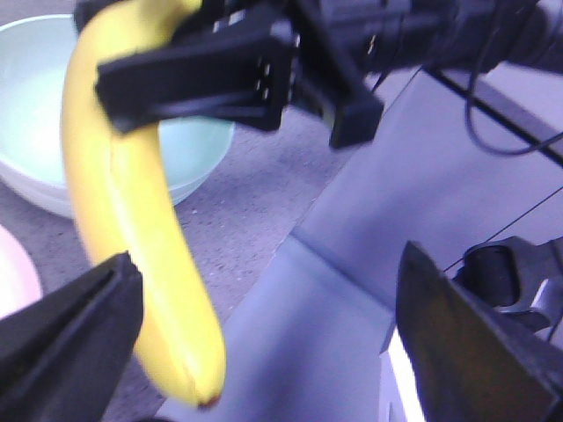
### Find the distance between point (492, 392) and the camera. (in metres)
0.073 m.

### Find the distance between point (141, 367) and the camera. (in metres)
0.322 m.

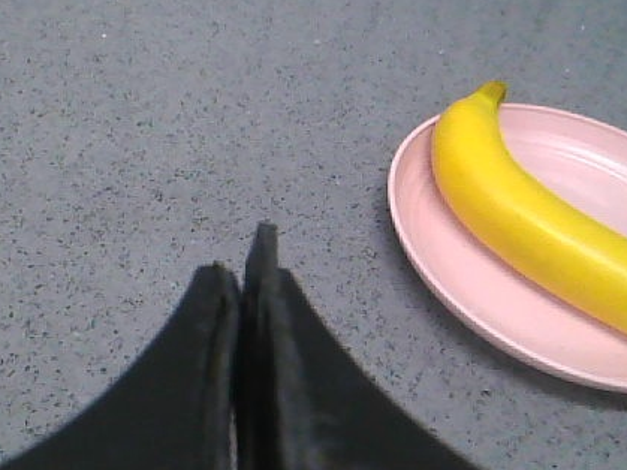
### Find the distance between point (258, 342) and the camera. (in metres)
0.106 m.

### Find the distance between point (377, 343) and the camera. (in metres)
0.363 m.

